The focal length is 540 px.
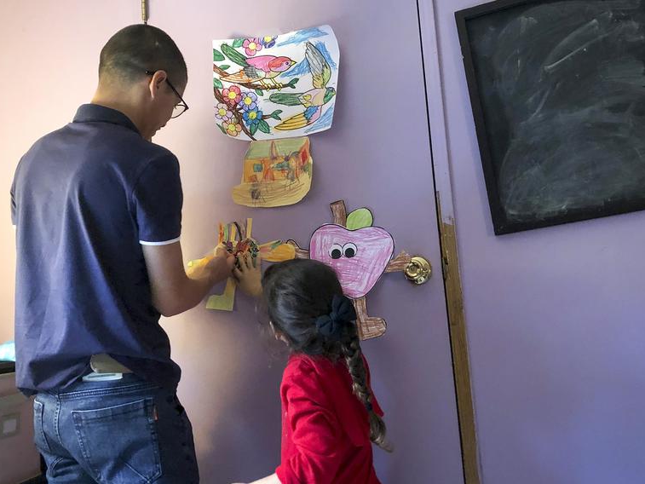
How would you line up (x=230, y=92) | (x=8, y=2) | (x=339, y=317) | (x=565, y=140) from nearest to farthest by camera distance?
(x=339, y=317) → (x=565, y=140) → (x=230, y=92) → (x=8, y=2)

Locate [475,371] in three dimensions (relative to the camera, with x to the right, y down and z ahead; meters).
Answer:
(0.33, 0.28, 1.18)

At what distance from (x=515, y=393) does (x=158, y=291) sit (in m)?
0.77

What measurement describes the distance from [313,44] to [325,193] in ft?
1.20

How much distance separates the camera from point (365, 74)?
1.30 m

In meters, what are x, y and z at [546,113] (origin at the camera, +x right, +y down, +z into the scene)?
(0.49, -0.28, 1.17)

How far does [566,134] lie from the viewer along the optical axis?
116 cm

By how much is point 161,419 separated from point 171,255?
0.28m

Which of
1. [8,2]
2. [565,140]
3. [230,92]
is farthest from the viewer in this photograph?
[8,2]

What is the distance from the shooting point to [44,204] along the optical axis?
96cm

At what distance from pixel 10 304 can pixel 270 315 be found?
0.91 meters

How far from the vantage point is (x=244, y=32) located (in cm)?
139

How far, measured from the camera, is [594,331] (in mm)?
1129

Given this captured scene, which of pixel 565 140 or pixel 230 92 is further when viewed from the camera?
pixel 230 92

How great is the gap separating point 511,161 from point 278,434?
2.70ft

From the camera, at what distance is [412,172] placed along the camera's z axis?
49.2 inches

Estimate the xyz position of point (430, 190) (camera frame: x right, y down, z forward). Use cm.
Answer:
(25, -12, 123)

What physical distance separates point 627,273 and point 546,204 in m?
0.21

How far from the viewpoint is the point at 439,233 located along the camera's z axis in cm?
122

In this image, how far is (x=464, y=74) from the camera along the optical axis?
4.06 ft

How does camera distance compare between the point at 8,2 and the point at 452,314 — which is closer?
the point at 452,314

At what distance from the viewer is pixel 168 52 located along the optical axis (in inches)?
42.6
